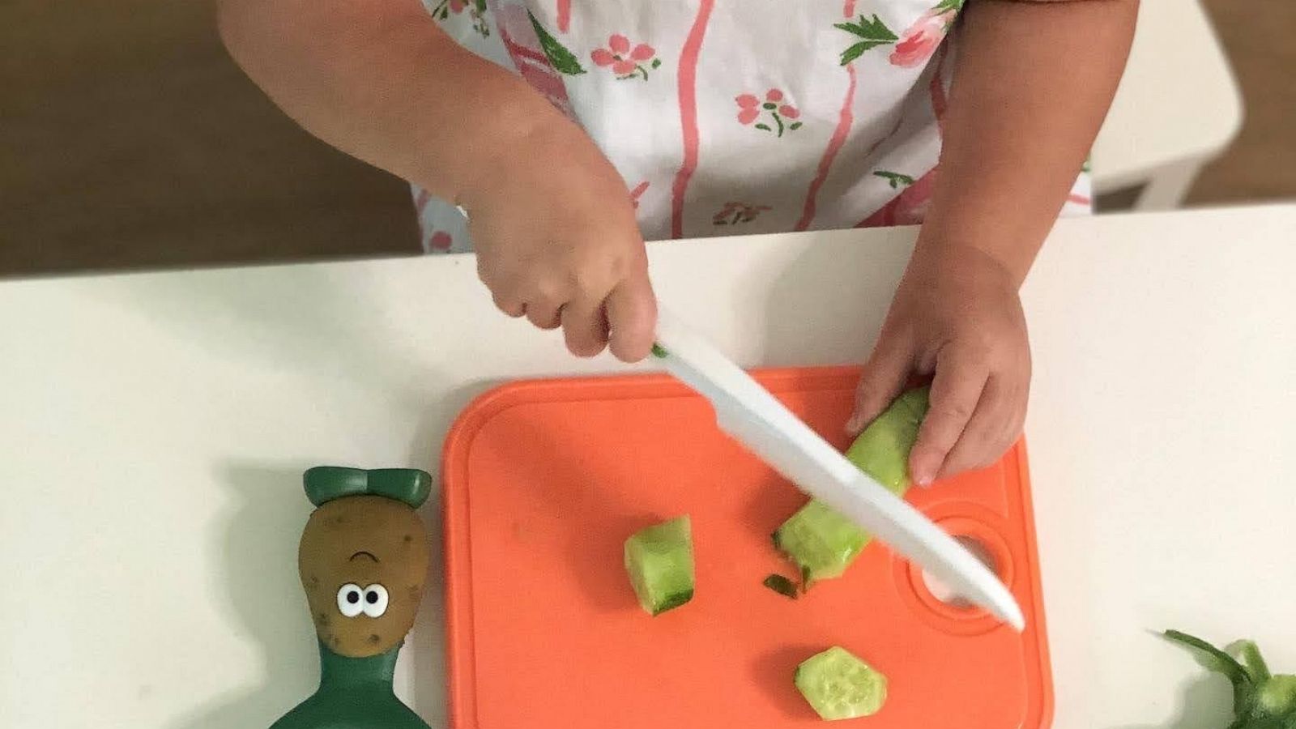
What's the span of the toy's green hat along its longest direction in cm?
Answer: 4.6 cm
